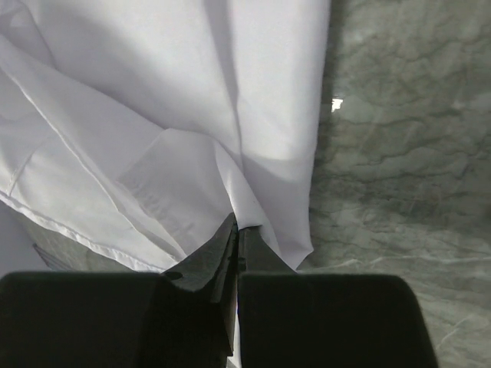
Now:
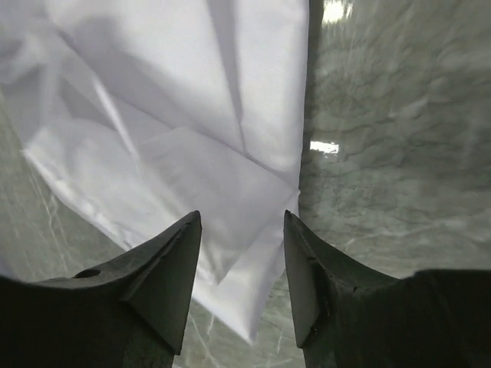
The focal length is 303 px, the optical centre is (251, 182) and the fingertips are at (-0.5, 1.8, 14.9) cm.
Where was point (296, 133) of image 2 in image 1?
[308, 123]
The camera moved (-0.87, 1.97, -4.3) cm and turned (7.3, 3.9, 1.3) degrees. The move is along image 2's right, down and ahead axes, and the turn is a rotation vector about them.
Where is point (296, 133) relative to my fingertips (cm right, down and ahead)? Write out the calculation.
Match in image 1: (308, 123)
Lens distortion: small
Corrected for the turn = (308, 123) rotated by (-7.3, -3.9, -1.3) degrees = (285, 162)
Parallax in y = 162 - 133 = 29 px
Pixels from centre = 162 - 182 = -20 px
Depth = (focal length · move down - pixels from centre · move ahead) / parallax = (303 · 1.97 - (-20) · (-4.3)) / 29 = (596.91 - 86) / 29 = 510.91 / 29 = 17.6 cm
Right of the camera = (x - centre x) · depth / focal length = (296 - 251) · 17.6 / 303 = 2.6 cm
Down from the camera = (y - centre y) · depth / focal length = (133 - 182) · 17.6 / 303 = -2.8 cm
Offset = (right, down, depth) - fingertips = (2.6, -2.8, 17.6) - (-0.5, 1.8, 14.9) = (3.1, -4.6, 2.7) cm
Between the fingers? no
